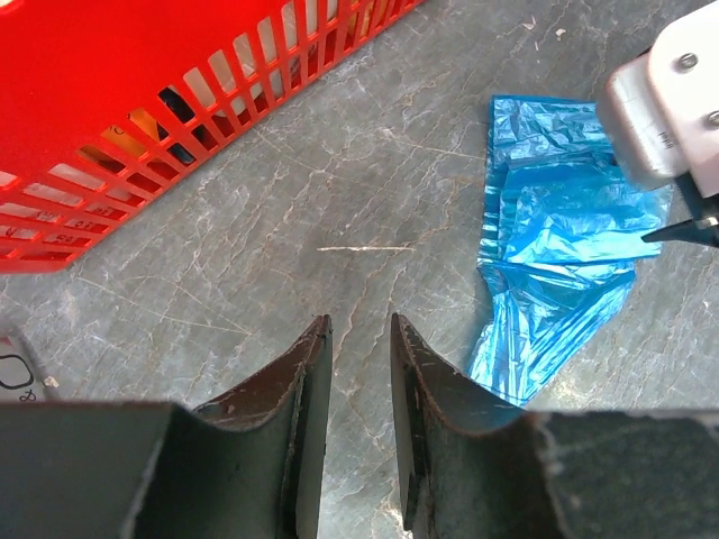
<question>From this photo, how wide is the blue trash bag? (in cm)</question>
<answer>10.7 cm.</answer>
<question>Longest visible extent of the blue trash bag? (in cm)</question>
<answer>19.4 cm.</answer>
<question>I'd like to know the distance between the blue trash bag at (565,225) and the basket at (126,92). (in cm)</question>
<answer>27.0 cm.</answer>
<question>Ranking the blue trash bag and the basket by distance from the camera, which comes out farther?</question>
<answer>The blue trash bag.</answer>
